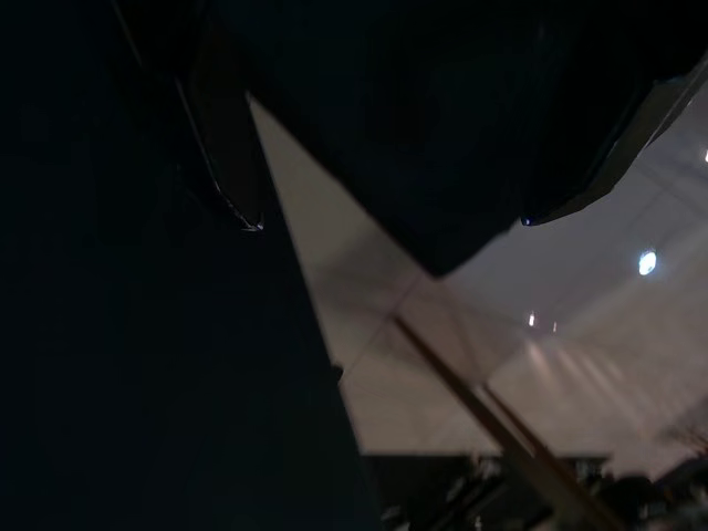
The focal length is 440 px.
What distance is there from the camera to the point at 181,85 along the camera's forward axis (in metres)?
0.066

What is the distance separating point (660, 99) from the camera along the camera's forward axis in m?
0.067

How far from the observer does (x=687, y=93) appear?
67 millimetres

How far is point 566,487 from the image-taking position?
2.806ft

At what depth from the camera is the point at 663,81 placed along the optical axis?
0.214 feet
